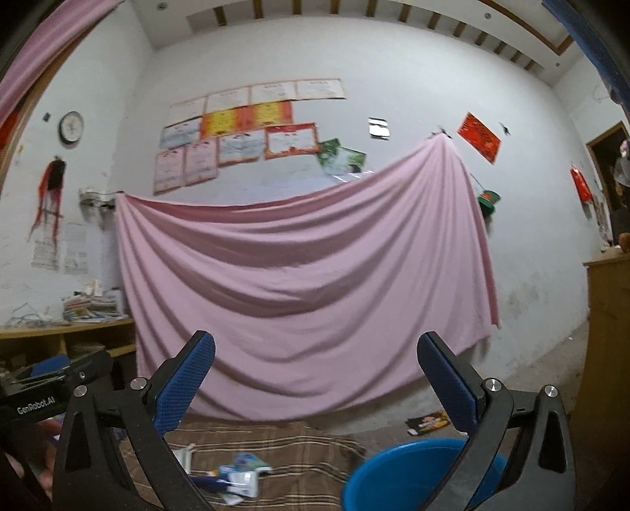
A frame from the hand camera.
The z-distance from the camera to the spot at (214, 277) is 38.3 inches.
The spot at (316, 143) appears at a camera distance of 44.6 inches.
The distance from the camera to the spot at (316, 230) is 40.2 inches.
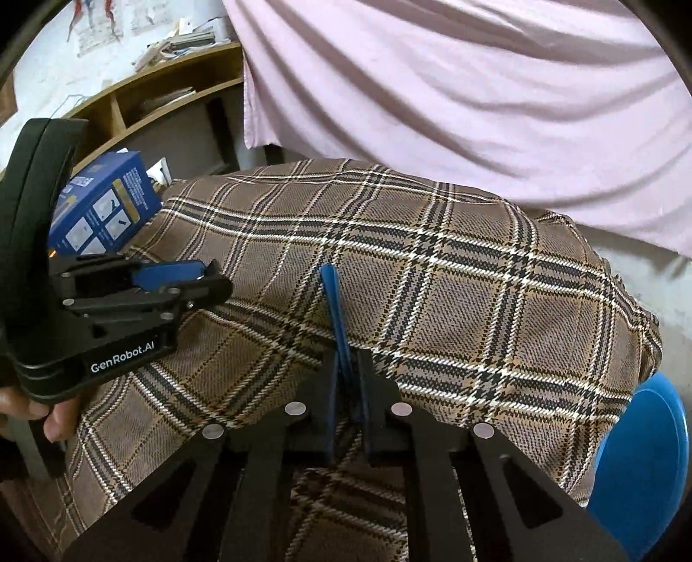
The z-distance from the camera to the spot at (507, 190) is 23.3 inches.
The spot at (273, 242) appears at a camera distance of 6.7 inches.
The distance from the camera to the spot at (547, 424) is 3.1 inches.
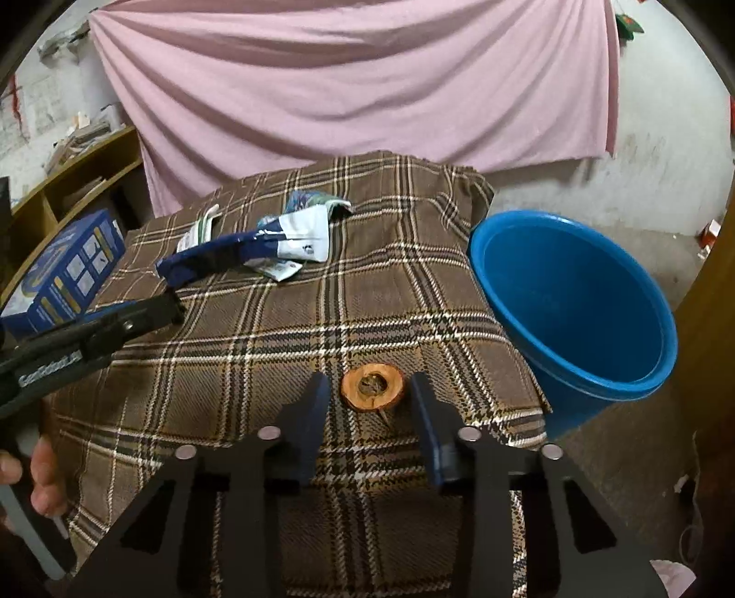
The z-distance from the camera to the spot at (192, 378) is 5.1 inches.
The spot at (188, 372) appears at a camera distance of 5.2 inches.
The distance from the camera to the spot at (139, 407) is 4.6 inches.
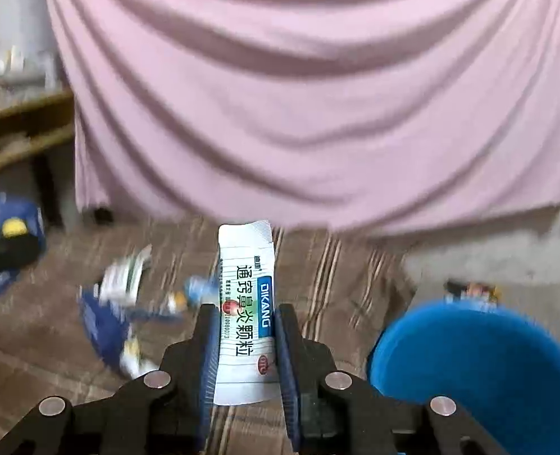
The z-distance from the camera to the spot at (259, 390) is 4.1 inches.
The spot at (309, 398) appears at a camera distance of 2.9 inches.
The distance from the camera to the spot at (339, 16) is 31.2 inches.
